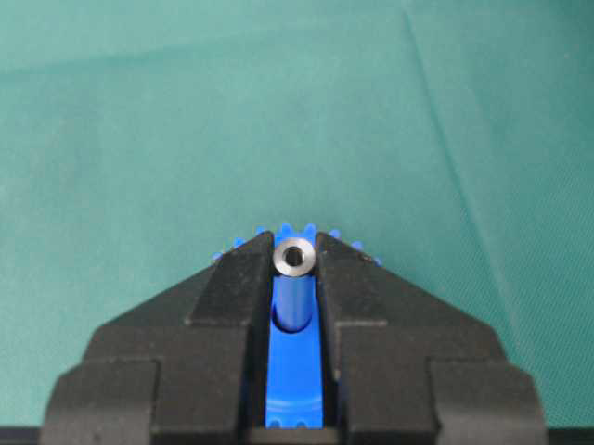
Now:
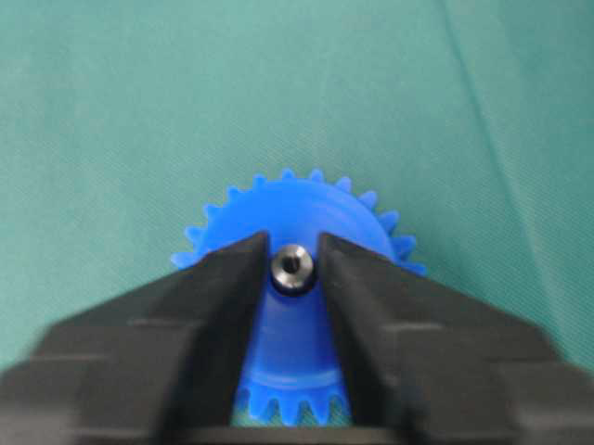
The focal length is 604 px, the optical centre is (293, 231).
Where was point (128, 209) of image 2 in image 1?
[148, 253]
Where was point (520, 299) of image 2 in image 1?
hidden
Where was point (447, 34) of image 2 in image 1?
[426, 101]
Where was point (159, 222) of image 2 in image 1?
[174, 266]
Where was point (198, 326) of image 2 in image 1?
on the gripper
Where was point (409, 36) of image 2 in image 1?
[393, 102]
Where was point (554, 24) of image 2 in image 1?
[519, 92]
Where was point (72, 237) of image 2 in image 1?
[99, 278]
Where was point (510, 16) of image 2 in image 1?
[480, 85]
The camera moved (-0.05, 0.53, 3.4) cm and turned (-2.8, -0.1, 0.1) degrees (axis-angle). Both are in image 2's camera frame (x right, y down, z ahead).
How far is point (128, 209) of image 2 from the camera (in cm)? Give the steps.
Match in image 1: (148, 253)
Lens distortion: small
With the camera's turn undone = (148, 253) rotated by (2.8, 0.1, -0.1) degrees = (149, 224)
Disparity in x = 149 − 128 = 21 px
Pixels from centre = 149 − 293 = -144 px
Depth = (focal length × move right − pixels from centre × move ahead) / disparity = (604 × (-0.05) − (-144) × 3.4) / 21 = (-30.2 − (-489.6)) / 21 = 459.4 / 21 = 21.9 cm
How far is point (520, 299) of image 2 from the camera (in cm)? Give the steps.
Match in image 1: hidden, so can't triangulate
Estimated depth ≈ 21.0 cm
